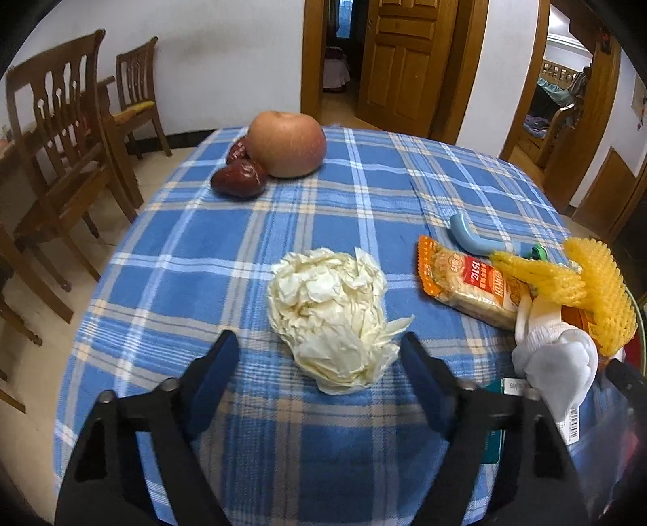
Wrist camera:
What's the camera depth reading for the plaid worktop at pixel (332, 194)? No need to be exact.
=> 21 centimeters
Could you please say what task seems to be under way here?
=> Apparently picking up the crumpled off-white wad
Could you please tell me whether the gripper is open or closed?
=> Open
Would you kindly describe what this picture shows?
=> A black two-fingered gripper reaches over a table with a blue plaid cloth, holding a crumpled off-white wad, an apple-like fruit, dark red date-like fruits, a packaged snack and other items, with wooden chairs and open doorways behind.
